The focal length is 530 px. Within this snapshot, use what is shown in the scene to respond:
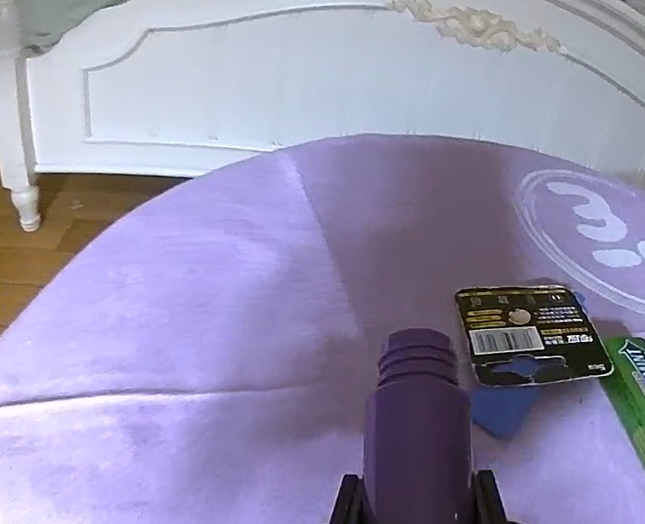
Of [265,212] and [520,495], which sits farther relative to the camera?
[265,212]

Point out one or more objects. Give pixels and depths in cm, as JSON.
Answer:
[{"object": "purple plastic bottle", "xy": [420, 474], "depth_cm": 9.6}, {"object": "black blister card", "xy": [529, 332], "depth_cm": 21.1}, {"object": "white bed", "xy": [346, 63], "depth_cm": 94.4}, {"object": "blue scrap", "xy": [504, 415], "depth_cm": 18.4}, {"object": "purple round table", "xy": [174, 320], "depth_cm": 20.1}]

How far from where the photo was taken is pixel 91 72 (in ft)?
3.122

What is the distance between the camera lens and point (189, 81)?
0.973m

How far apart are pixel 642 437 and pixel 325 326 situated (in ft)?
0.447

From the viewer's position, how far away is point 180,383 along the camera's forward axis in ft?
0.583

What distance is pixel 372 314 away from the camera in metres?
0.222

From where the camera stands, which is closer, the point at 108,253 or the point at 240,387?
the point at 240,387

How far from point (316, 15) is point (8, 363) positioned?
2.845ft

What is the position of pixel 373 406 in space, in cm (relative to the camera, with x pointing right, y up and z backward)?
(1.1, -3.1, -11.2)

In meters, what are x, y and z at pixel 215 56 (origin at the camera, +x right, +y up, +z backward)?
(-0.211, 0.393, -0.940)

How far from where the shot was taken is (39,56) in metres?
0.919

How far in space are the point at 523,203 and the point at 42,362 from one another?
284mm

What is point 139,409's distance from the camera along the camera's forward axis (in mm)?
164

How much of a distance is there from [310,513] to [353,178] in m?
0.202

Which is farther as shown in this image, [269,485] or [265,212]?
[265,212]

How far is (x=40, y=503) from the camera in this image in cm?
13.0

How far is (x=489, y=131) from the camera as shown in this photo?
100.8 centimetres
